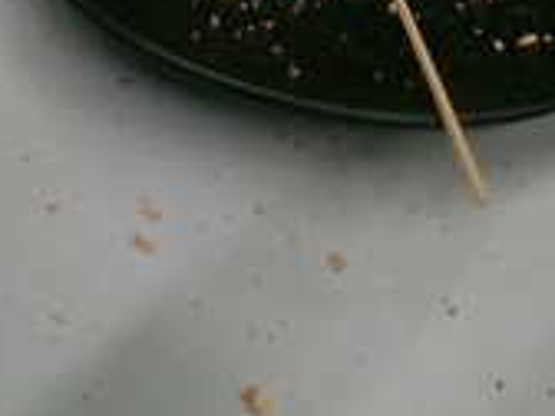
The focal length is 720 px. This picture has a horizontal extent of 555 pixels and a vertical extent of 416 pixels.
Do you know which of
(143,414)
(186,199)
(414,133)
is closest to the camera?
(143,414)

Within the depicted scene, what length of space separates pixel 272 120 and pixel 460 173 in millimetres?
48

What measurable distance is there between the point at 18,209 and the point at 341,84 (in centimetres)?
7.9

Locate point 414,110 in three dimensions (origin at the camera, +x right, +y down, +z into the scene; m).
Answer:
(0.030, -0.022, 0.160)

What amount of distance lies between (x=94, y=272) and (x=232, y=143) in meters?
0.047

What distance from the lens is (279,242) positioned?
0.539ft

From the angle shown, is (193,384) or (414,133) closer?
(193,384)

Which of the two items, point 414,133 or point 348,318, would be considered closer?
point 348,318

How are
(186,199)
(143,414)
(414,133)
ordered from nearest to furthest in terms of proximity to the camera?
1. (143,414)
2. (186,199)
3. (414,133)

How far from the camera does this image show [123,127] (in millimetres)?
172

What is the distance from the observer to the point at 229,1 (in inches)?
7.10

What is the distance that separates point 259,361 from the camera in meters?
0.150

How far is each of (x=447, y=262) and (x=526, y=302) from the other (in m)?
0.019

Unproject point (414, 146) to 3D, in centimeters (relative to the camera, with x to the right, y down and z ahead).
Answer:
(3.4, -1.6, 18.5)

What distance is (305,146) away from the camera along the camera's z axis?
0.586 ft

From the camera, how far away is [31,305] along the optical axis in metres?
0.146

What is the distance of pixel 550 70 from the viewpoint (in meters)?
0.178

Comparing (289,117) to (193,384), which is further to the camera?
(289,117)

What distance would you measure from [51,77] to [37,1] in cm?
2.7

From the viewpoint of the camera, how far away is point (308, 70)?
166 mm

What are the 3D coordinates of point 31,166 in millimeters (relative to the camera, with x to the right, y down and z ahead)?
(-57, -10, 162)

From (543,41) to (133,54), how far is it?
0.105m

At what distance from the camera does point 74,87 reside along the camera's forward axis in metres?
0.175
